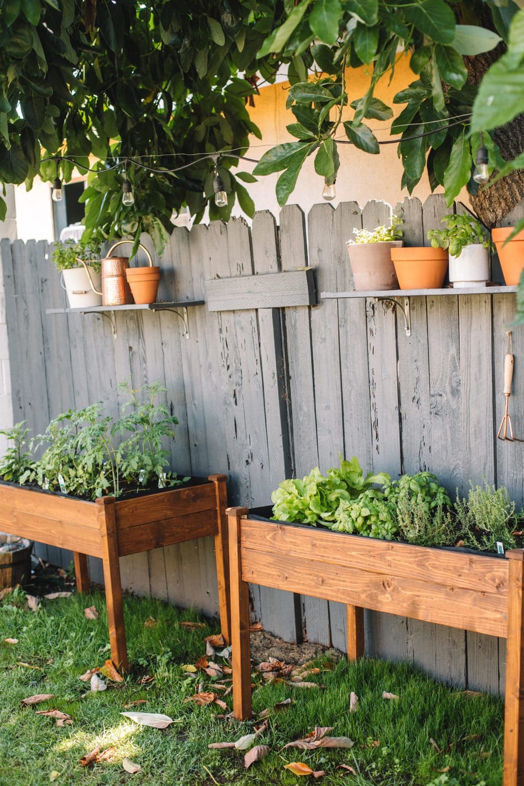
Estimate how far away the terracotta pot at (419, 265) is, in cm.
290.2
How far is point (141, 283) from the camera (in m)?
4.05
